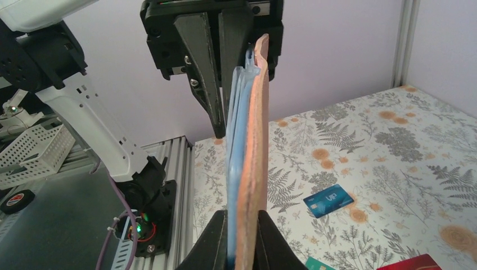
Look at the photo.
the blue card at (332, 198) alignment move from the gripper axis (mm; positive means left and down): [-178, 250]
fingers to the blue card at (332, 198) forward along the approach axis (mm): 322
